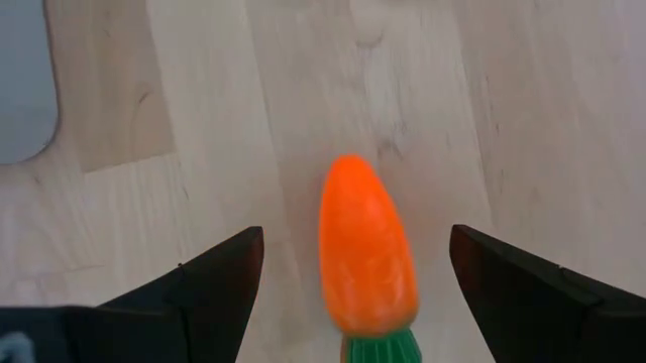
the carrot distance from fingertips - 2.7cm
